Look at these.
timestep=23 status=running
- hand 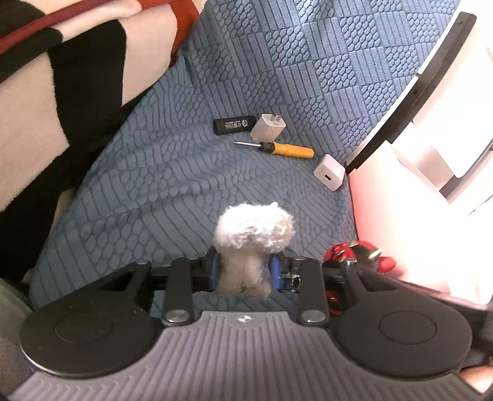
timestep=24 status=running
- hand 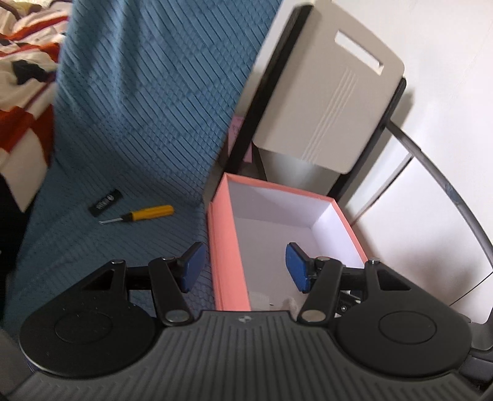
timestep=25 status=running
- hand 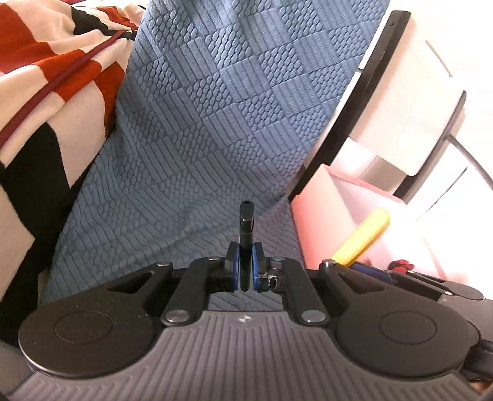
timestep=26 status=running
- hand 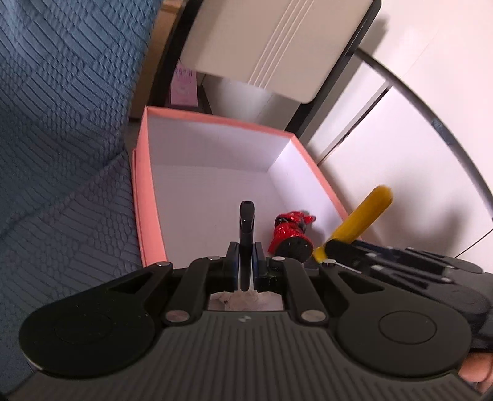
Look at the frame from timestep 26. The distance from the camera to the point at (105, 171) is 324 millimetres.
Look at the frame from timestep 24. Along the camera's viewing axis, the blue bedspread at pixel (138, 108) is 368 millimetres out.
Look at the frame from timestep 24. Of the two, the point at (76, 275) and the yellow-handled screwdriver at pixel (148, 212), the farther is the yellow-handled screwdriver at pixel (148, 212).
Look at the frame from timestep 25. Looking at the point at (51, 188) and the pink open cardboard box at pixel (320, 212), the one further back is the pink open cardboard box at pixel (320, 212).
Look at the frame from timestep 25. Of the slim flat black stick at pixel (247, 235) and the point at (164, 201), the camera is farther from the point at (164, 201).
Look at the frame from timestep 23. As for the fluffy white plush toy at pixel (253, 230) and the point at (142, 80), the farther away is the point at (142, 80).
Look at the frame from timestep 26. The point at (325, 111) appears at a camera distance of 524 millimetres.
